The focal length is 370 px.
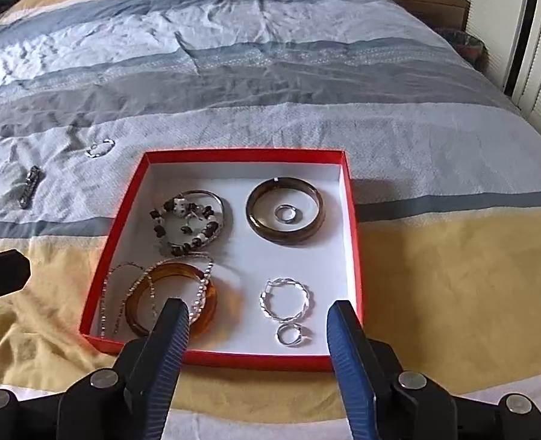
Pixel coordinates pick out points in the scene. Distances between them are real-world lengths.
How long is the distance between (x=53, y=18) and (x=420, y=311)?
1.35 m

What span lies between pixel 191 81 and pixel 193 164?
0.768 feet

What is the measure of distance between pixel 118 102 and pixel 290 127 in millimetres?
279

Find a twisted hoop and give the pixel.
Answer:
[287,299]

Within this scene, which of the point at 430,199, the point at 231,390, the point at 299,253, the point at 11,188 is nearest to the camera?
the point at 231,390

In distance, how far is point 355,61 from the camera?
1.914 ft

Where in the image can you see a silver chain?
(104, 302)

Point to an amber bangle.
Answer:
(171, 295)

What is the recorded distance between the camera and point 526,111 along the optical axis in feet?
3.83

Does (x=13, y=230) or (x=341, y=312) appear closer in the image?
(x=341, y=312)

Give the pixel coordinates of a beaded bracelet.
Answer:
(190,219)

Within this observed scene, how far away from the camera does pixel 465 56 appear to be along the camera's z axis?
54.38 inches

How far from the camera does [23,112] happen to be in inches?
20.89

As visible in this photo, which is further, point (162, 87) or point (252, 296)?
point (162, 87)

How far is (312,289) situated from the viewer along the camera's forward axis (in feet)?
0.99

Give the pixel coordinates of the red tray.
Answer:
(349, 237)

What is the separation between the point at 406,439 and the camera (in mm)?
64

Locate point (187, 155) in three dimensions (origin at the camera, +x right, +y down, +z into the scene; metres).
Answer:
(-0.084, -0.066, 0.370)

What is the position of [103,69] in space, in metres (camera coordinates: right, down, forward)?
(-0.322, -0.292, 0.626)

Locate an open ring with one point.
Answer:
[99, 148]

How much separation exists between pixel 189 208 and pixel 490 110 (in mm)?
454

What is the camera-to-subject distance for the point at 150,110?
49.1 centimetres

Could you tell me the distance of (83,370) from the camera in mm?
249
